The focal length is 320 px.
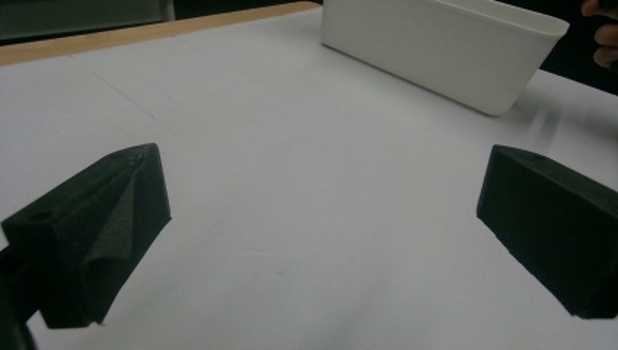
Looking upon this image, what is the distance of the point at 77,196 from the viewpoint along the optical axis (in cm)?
5.7

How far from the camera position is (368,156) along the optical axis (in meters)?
0.27

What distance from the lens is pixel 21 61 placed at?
30.1 cm

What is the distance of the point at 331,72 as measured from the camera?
1.273 feet

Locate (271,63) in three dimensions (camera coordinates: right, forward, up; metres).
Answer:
(-0.047, 0.382, 0.138)

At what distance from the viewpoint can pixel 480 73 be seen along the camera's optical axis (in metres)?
0.34

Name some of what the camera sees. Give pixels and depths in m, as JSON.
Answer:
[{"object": "long white bin", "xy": [394, 50], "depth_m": 0.382}]

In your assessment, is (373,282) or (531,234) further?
(373,282)

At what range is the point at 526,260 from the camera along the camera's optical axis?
7.7cm

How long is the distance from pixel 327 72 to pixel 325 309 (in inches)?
11.72

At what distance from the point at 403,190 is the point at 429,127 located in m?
0.11

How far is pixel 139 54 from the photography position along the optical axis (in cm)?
34.9

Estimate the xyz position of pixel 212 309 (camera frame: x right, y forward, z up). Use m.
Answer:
(-0.049, 0.156, -0.066)

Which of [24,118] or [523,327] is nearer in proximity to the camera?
[523,327]

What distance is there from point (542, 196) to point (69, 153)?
270mm

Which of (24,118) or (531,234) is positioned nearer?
(531,234)

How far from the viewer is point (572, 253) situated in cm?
6.7

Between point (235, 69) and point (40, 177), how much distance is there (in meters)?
0.22
